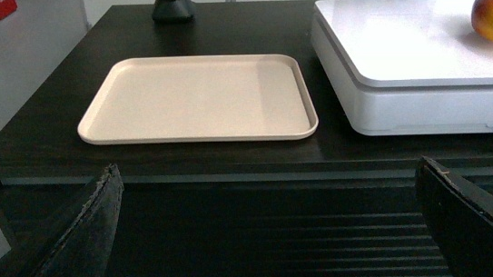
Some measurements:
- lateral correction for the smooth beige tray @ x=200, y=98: left
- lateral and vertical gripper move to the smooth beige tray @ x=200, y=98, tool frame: 5.4 cm to the left, 21.2 cm down
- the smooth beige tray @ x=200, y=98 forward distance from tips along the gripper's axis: 36.9 cm
